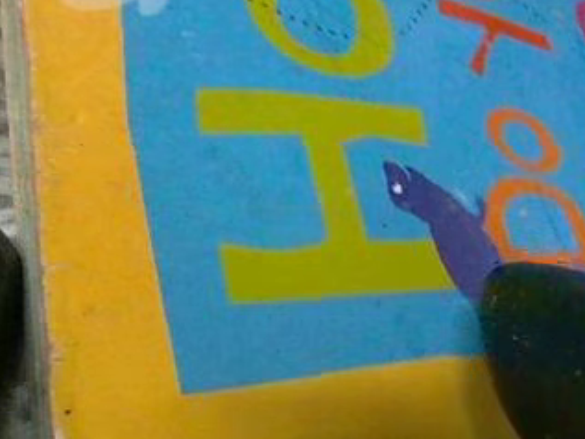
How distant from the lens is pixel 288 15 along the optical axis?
120 mm

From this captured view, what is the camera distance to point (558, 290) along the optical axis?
9.2 centimetres

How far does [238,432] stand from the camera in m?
0.09

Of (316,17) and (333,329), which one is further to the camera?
(316,17)

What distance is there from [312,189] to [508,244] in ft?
0.12

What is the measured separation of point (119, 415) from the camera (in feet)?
0.26

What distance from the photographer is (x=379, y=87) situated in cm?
12.4

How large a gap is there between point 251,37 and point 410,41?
1.29 inches

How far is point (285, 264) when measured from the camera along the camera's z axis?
0.10 meters

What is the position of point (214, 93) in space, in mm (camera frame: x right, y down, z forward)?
(-11, -18, 106)

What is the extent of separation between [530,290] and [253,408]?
37 mm

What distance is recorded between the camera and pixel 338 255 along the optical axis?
0.10 metres

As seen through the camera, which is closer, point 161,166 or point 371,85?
point 161,166

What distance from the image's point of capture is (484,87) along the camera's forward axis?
0.14 metres

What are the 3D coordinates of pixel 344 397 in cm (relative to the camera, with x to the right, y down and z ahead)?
(0.6, 2.2, 9.4)

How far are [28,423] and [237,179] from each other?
0.135 ft

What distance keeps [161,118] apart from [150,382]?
0.119 feet

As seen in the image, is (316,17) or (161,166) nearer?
(161,166)

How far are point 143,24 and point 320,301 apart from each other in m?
0.05

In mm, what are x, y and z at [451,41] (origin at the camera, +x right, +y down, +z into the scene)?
(28, -32, 139)

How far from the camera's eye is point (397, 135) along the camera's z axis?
121 millimetres
